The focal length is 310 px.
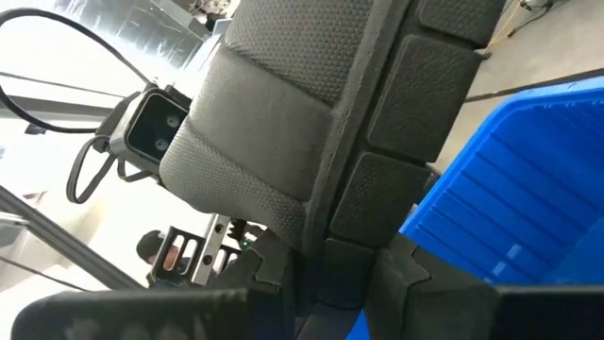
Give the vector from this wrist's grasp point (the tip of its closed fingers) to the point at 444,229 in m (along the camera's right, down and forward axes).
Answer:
(0.196, 0.071, 0.330)

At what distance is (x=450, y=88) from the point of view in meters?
0.068

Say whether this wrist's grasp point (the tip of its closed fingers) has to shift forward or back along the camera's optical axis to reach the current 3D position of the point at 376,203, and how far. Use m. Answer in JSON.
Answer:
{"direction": "back", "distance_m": 0.032}

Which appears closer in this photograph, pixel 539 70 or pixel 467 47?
pixel 467 47

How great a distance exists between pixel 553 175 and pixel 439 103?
0.457 meters

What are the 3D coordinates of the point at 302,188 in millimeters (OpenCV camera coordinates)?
(1, 5, 81)

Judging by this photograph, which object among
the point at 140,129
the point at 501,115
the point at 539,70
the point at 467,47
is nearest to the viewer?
the point at 467,47

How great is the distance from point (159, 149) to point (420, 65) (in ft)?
0.651

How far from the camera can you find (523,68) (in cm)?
286.1

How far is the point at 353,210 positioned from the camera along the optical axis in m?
0.078

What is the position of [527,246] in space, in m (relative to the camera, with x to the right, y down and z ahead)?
(0.317, 0.111, 0.426)

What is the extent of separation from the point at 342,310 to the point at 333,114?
5.7cm

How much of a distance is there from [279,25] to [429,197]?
42.1cm

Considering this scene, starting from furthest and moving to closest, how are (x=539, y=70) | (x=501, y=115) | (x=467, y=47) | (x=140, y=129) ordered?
(x=539, y=70), (x=501, y=115), (x=140, y=129), (x=467, y=47)

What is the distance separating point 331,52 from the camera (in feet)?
0.238

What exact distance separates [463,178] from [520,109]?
0.113 m

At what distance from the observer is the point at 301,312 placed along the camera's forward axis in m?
0.092

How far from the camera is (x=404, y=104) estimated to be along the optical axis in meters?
0.070

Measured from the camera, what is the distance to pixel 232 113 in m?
0.086

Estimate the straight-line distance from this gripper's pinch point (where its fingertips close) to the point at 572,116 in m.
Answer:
0.383

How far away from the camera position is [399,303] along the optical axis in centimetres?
6.5

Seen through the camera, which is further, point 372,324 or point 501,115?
point 501,115

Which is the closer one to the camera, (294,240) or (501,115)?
(294,240)

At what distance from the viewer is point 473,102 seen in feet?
11.060

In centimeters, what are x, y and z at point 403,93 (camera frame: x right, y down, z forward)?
(2.3, -1.7, 7.0)

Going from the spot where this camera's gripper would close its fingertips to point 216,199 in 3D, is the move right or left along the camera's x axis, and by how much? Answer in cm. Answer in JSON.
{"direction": "left", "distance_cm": 3.6}

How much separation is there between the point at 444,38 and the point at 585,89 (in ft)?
1.109
